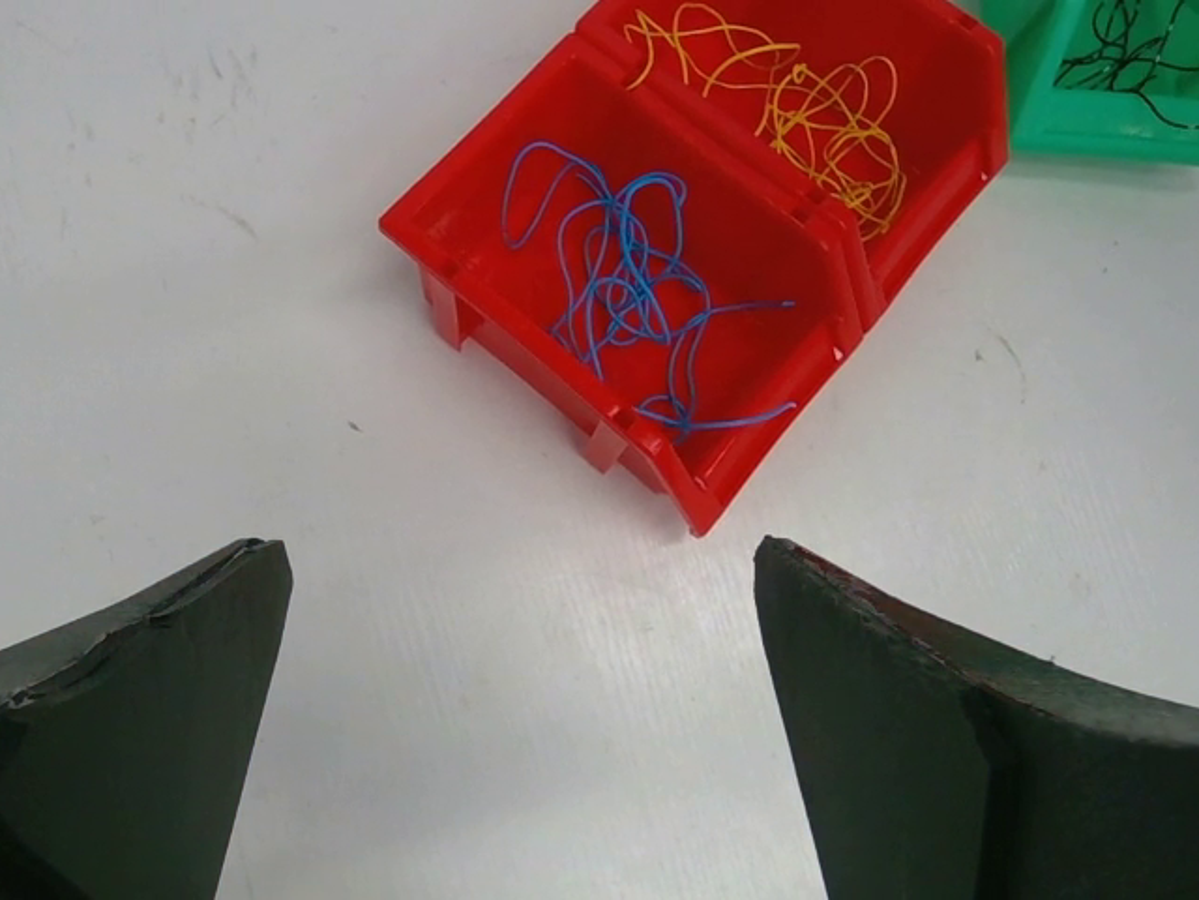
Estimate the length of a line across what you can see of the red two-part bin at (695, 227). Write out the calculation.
Actual span ≈ 18.0 cm
Edges: (551, 53), (877, 318)
Apparent span = √((877 - 551)² + (318 - 53)²) = 420 px
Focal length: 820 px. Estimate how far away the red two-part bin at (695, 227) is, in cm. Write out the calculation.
Distance = focal length · actual span / apparent span = 820 · 18.0 / 420 = 35.1 cm
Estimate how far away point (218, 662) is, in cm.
11.7
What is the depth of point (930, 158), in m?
0.38
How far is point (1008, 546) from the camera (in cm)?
37.7
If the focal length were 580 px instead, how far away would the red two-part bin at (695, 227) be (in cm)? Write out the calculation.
Distance = focal length · actual span / apparent span = 580 · 18.0 / 420 = 24.9 cm
